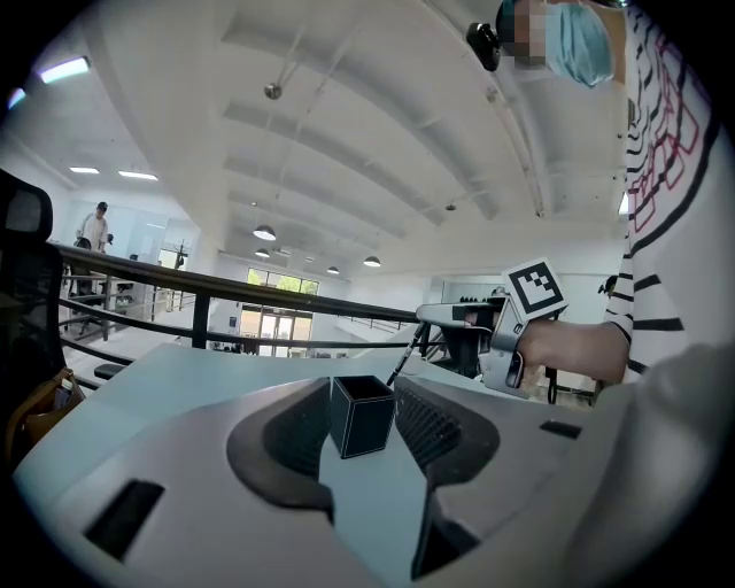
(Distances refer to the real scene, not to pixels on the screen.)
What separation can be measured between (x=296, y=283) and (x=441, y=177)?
631.6 cm

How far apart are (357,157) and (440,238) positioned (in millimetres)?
3593

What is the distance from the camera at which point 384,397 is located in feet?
0.86

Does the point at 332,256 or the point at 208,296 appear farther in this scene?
the point at 332,256

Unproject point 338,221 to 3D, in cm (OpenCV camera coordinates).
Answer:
(-100.2, -249.0, 563.6)

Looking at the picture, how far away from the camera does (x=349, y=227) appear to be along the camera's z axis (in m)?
6.04

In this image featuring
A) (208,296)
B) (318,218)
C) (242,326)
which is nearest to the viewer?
(208,296)

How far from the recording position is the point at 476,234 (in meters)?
4.47

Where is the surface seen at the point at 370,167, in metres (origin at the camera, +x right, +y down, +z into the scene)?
(0.065, -2.830, 3.366)

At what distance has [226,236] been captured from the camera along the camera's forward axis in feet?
18.14

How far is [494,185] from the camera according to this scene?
285.3 cm

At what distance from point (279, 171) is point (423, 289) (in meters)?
5.71

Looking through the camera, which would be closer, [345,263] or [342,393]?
[342,393]

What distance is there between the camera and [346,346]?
3.163 ft

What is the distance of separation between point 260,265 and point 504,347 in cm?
782.2

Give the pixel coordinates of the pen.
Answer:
(402,362)

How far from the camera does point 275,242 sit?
6204mm

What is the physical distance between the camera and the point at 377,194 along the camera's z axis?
429.1 cm

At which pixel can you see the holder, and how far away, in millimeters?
[362, 416], 242 millimeters
